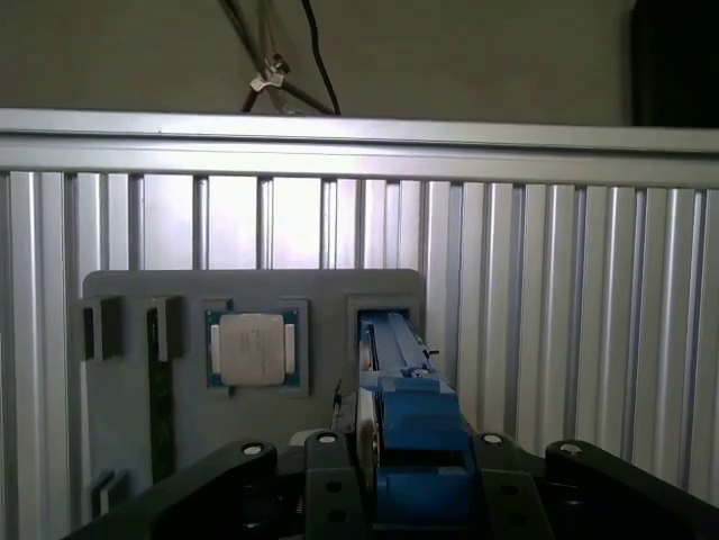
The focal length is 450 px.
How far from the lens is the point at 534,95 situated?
1087 millimetres

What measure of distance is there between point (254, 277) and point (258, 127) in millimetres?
92

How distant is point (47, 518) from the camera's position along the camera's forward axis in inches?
10.81

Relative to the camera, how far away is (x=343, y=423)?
13.5cm

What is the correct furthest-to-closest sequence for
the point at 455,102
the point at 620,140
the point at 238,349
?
the point at 455,102
the point at 620,140
the point at 238,349

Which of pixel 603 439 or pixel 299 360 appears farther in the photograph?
pixel 603 439

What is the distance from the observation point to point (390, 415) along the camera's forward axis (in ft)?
0.386

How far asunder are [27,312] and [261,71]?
60.6 cm

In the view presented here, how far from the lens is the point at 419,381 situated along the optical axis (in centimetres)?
12.8

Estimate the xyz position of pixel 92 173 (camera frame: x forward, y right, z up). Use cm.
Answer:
(26.9, -16.3, 6.3)

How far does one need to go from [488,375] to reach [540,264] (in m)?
0.078

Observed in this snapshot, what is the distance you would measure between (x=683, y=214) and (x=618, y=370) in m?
0.111

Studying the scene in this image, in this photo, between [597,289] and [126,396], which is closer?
[126,396]

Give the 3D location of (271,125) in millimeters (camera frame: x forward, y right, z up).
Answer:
(273, -54, 93)

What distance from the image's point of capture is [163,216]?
0.891 feet

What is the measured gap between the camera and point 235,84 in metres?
1.052

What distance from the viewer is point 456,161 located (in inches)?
10.98

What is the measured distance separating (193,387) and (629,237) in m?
0.292

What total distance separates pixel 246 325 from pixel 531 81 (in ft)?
3.579

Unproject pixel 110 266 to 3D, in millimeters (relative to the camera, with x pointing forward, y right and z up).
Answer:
(270, -151, 6)

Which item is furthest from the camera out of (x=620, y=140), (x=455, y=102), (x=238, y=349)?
(x=455, y=102)

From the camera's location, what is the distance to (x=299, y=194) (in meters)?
0.276
